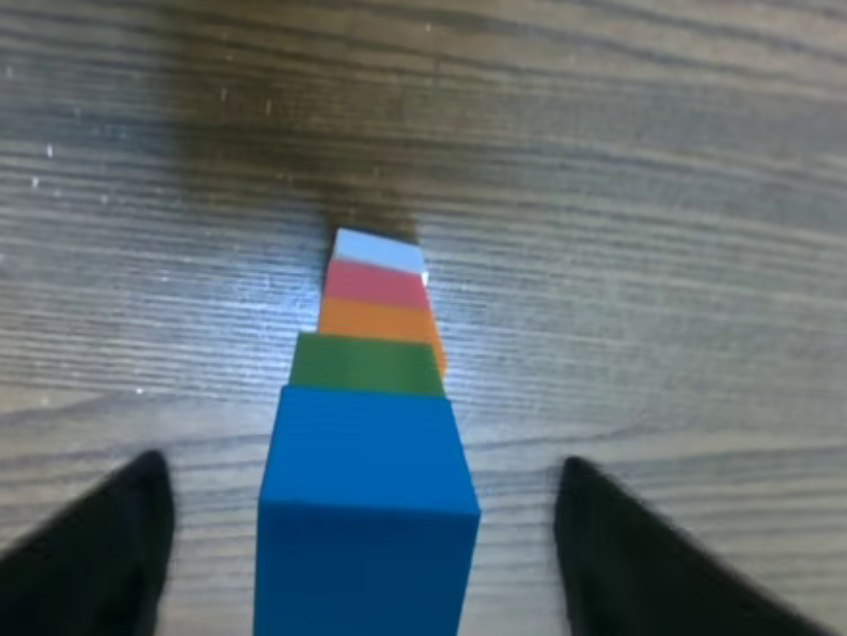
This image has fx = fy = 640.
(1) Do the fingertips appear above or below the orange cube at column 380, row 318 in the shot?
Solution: In the shot, the fingertips are below the orange cube at column 380, row 318.
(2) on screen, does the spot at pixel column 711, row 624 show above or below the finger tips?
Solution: In the image, the spot at pixel column 711, row 624 is below the finger tips.
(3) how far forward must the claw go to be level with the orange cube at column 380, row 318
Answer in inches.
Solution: Something like 1.6 inches.
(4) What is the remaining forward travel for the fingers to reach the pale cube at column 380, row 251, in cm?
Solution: About 9.0 centimeters.
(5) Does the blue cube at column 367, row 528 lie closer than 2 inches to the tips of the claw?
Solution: yep
